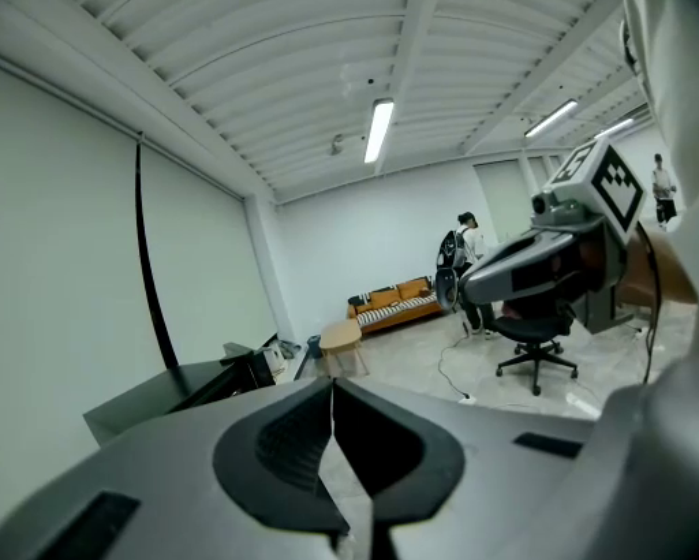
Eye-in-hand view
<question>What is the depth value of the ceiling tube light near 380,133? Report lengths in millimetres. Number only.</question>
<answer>2009</answer>
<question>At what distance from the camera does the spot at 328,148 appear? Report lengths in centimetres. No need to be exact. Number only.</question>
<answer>268</answer>
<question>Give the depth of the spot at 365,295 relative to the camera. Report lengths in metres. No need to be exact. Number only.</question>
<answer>3.88</answer>
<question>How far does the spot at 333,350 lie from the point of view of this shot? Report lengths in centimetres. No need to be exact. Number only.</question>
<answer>225</answer>
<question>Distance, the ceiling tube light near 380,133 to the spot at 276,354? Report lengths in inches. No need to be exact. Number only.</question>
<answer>108</answer>
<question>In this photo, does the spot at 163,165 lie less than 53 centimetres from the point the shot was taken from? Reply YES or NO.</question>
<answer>NO</answer>
